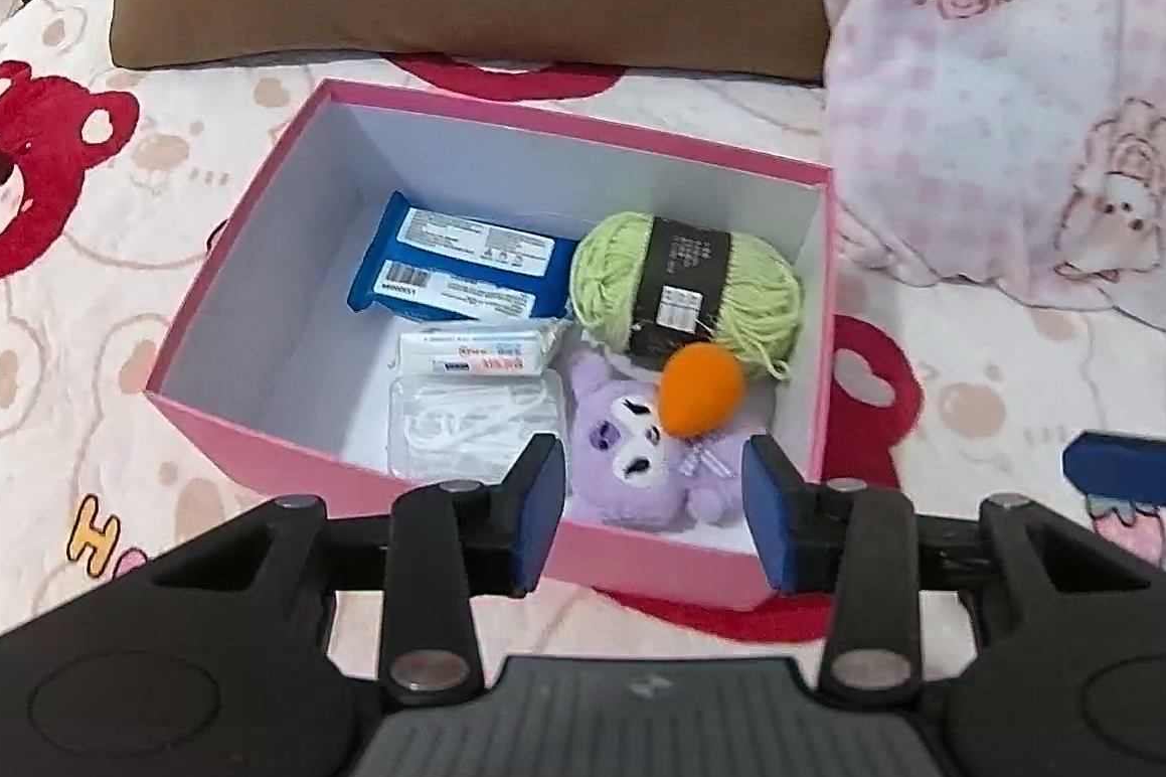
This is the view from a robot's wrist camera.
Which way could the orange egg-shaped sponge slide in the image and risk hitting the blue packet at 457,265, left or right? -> left
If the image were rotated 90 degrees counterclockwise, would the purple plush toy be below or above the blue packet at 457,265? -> above
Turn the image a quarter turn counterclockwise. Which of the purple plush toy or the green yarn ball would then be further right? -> the purple plush toy
